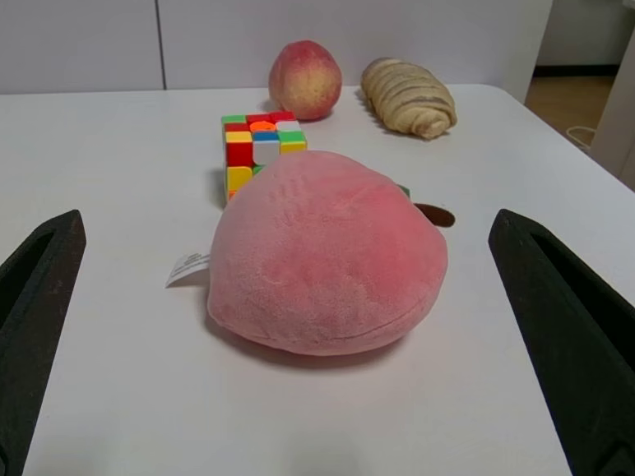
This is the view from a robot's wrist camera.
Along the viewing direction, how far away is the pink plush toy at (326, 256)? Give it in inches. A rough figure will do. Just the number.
9

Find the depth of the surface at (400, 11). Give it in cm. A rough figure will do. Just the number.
62

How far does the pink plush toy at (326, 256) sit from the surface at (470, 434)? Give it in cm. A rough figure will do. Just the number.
10

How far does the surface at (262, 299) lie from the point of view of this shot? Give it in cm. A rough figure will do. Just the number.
25

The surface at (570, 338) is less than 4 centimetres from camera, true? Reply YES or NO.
NO

